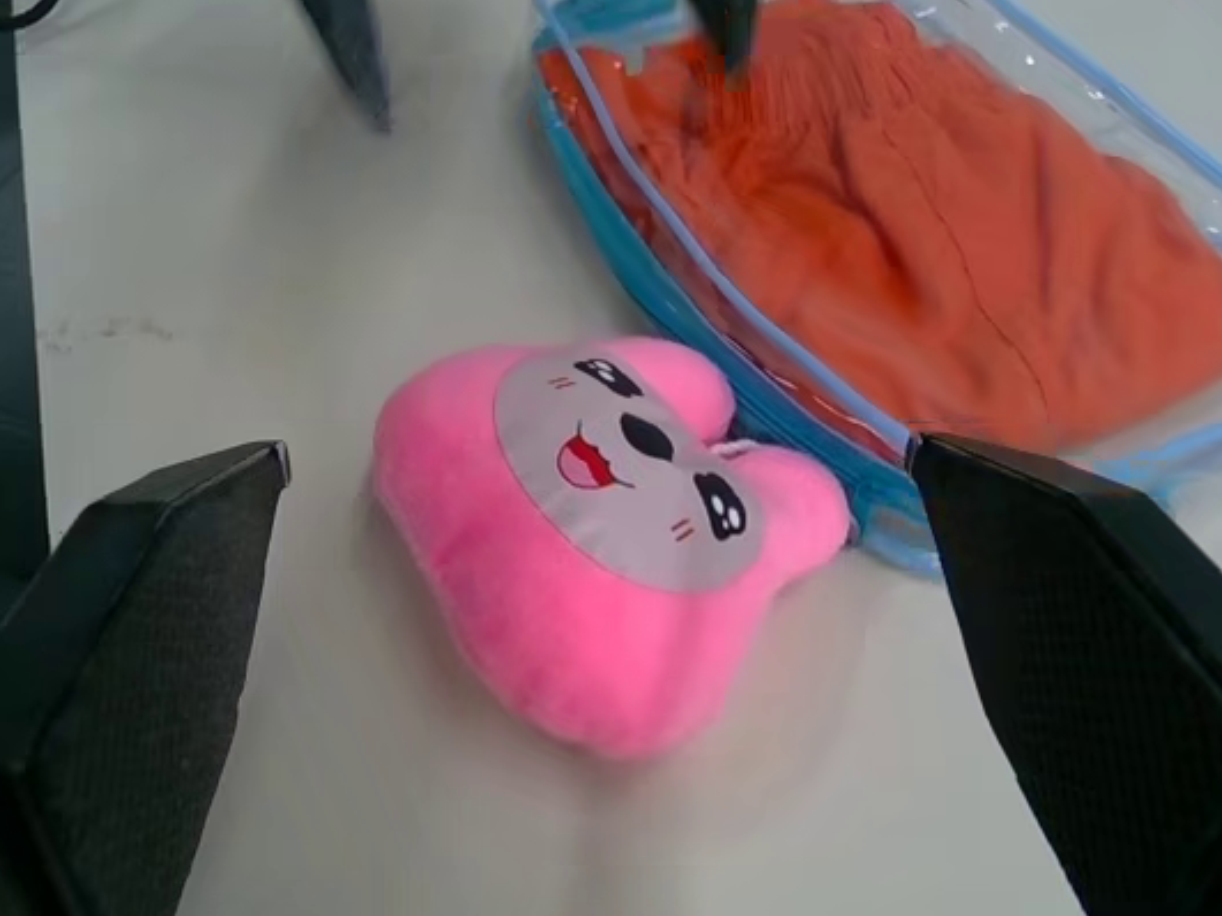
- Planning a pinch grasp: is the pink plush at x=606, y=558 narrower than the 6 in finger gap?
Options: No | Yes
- Yes
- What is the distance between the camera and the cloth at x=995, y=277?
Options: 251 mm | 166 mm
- 251 mm
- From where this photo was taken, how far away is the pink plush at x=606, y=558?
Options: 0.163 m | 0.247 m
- 0.163 m
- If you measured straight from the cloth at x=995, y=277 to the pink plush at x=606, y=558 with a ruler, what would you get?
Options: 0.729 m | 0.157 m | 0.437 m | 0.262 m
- 0.157 m
